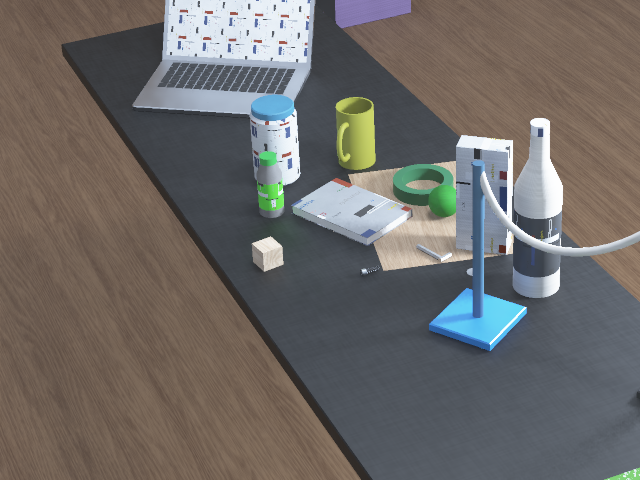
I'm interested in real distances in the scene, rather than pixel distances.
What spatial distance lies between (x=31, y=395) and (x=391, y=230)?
1.314 meters

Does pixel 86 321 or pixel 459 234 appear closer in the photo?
pixel 459 234

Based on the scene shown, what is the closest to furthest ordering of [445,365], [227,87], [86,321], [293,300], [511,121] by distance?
[445,365] < [293,300] < [227,87] < [86,321] < [511,121]

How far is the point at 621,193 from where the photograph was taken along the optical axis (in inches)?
174.91

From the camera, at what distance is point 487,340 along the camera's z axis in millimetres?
2518

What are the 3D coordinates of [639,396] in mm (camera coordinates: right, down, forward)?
(470, 230, 2397)

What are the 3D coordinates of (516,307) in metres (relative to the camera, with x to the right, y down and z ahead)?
(0.312, 0.107, 2.589)

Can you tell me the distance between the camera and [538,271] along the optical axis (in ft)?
8.555

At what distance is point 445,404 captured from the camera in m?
2.413

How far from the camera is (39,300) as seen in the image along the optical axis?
413.8 centimetres

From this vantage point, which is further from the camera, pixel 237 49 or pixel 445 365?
pixel 237 49

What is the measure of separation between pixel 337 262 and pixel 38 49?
2898 millimetres

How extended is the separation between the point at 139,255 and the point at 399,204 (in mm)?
1556

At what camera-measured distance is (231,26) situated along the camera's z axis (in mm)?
3388

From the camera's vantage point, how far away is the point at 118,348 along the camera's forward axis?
3945 mm

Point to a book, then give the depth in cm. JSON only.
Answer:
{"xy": [352, 211], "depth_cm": 285.7}

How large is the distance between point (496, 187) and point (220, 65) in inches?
35.61

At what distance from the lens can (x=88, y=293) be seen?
415.4 cm
